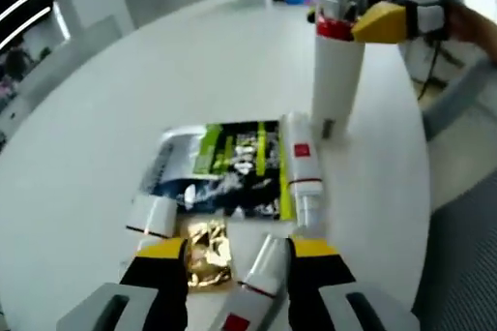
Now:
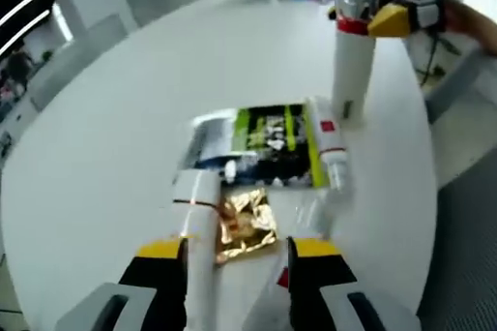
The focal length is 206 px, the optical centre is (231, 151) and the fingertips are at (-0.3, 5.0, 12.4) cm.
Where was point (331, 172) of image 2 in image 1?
[299, 206]
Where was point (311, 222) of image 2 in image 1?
[270, 262]
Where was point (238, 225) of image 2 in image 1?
[192, 256]
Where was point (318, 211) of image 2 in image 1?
[280, 249]
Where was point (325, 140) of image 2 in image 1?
[297, 168]
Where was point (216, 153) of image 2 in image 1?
[178, 174]
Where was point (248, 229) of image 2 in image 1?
[201, 263]
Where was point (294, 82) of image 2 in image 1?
[278, 98]
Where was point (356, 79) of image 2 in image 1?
[338, 93]
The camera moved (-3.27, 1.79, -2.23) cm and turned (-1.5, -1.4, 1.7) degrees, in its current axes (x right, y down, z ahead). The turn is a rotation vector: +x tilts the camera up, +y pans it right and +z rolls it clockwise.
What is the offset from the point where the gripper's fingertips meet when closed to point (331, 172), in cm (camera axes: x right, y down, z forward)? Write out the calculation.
Same point in image 1: (299, 206)
Lens distortion: small
Without the rotation = (299, 206) rotated by (1.5, 1.4, -1.7) degrees = (306, 199)
Shift in y = 199 - 172 = 27 px
Pixels from centre = 199 - 151 = 48 px
Depth = (focal length * move down - pixels from centre * move ahead) / shift = (206 * 1.79 - 48 * (-2.23)) / 27 = (368.74 - (-107.04)) / 27 = 475.78 / 27 = 17.6 cm
Right of the camera ≈ 9.4 cm
Down from the camera ≈ 2.0 cm
From the fingertips = (right, down, depth) - fingertips = (9.4, 2.0, 17.6) - (-0.3, 5.0, 12.4) = (9.7, -3.0, 5.2) cm
Would the fingertips close on that exact spot? no
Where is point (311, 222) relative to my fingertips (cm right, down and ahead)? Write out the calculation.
Same point in image 1: (270, 262)
Lens distortion: too large to triangulate
Depth by eye ≈ 14.6 cm
Right of the camera ≈ 6.3 cm
Down from the camera ≈ 5.6 cm
From the fingertips = (right, down, depth) - fingertips = (6.3, 5.6, 14.6) - (-0.3, 5.0, 12.4) = (6.6, 0.6, 2.2) cm
Would the fingertips close on that exact spot? no
